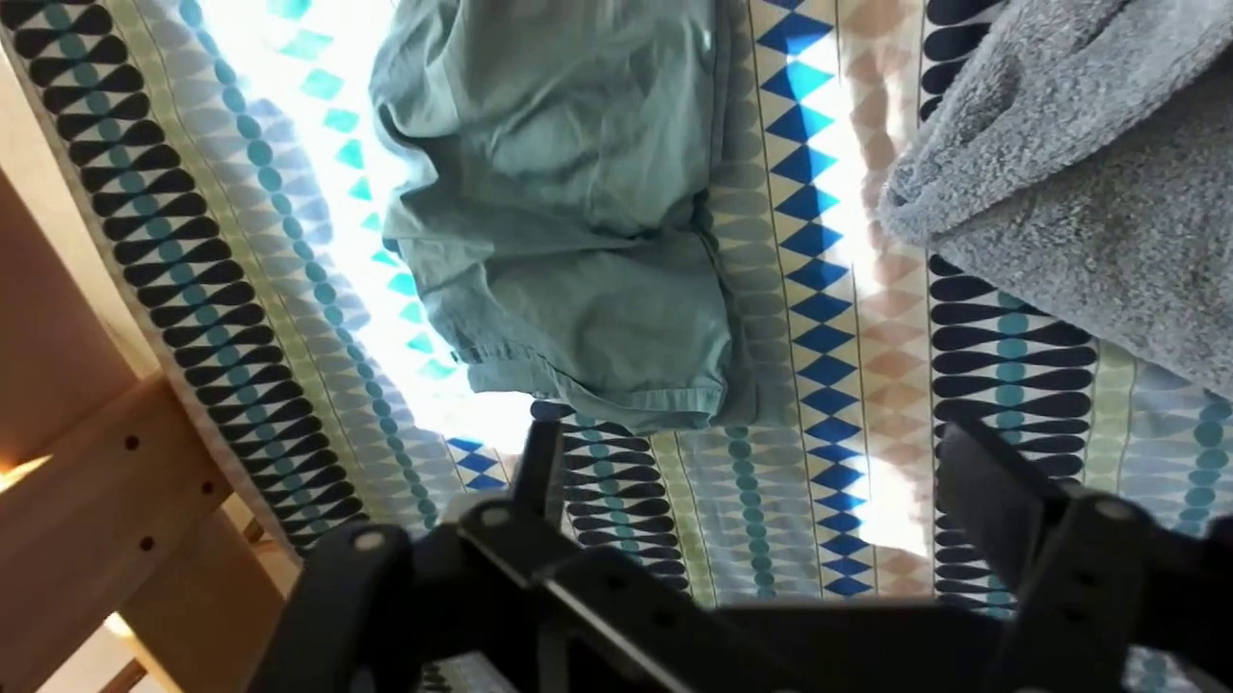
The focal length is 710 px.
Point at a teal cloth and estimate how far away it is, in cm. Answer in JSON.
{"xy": [550, 97], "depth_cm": 40.0}
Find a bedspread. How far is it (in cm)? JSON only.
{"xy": [198, 99], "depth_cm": 49.8}
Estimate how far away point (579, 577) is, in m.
0.09
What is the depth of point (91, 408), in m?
0.59
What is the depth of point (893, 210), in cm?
40.0
